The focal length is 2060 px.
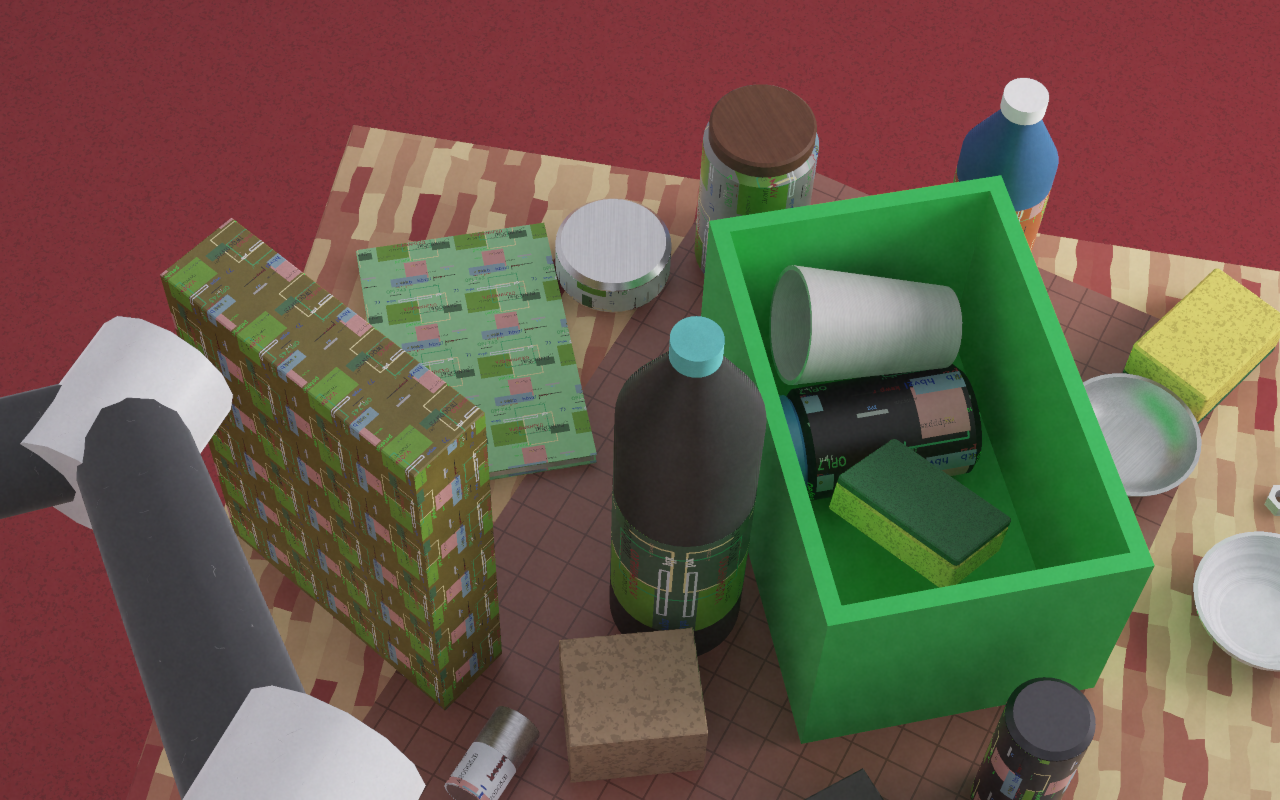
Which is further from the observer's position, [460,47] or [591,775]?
[460,47]

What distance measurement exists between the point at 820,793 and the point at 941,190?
403 mm

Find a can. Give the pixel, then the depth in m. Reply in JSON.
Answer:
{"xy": [613, 255], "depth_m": 1.496}

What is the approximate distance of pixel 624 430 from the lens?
1176mm

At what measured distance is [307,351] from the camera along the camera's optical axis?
112.7cm

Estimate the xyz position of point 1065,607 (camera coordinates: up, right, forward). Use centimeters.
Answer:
(-12.5, 25.6, 123.8)

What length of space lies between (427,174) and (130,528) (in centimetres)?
71.7

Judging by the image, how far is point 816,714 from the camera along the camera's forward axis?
1.295 metres

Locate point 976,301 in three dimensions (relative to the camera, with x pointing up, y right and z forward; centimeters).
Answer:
(6.9, 23.4, 143.4)

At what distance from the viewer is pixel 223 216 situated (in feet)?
8.983

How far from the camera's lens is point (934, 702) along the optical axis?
132.0 cm

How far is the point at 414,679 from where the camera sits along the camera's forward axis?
4.387ft

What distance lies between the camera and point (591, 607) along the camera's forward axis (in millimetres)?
1381

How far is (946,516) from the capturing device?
131.3cm

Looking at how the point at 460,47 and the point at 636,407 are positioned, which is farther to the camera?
the point at 460,47

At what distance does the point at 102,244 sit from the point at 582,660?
1607mm

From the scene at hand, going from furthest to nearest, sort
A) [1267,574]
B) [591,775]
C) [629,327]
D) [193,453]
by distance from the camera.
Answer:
[629,327] > [1267,574] > [591,775] > [193,453]

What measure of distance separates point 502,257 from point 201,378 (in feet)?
1.731

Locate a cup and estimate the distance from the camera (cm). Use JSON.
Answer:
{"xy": [859, 325], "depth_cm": 134.4}
